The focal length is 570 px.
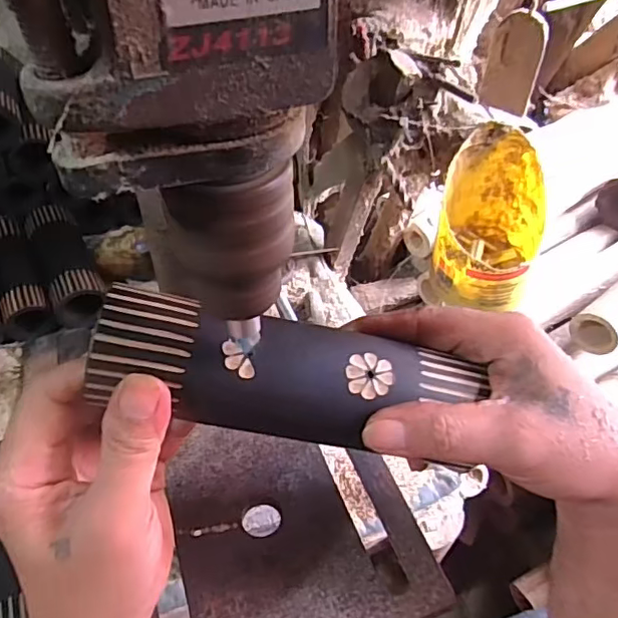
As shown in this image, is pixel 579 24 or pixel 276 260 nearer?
pixel 276 260

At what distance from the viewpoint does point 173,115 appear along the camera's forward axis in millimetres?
130

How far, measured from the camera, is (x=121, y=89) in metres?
0.122

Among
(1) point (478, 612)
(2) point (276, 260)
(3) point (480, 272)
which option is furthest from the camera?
(1) point (478, 612)

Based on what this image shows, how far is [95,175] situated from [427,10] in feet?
1.784

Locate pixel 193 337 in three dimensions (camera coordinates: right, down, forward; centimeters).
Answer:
(-4.7, 1.2, 23.1)

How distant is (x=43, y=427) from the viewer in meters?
0.227

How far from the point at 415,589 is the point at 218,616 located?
0.101 metres

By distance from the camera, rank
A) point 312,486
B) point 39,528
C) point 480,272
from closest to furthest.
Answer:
point 39,528, point 312,486, point 480,272

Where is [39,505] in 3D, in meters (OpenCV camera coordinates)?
(-0.105, 0.077, 0.221)

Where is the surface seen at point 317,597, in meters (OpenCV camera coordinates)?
(0.004, 0.148, 0.290)

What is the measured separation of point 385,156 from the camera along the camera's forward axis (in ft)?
1.655

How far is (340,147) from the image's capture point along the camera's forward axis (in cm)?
68.9

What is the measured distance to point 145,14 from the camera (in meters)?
0.114

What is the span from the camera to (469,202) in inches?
21.19

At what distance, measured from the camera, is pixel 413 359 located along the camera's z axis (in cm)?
25.6

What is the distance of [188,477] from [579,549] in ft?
0.706

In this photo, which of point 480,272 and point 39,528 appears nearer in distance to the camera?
point 39,528

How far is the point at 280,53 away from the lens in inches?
5.09

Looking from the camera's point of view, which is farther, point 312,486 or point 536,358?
point 312,486

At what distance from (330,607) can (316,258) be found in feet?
1.515

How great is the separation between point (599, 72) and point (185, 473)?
3.624 feet

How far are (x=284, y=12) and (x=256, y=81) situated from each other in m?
0.016
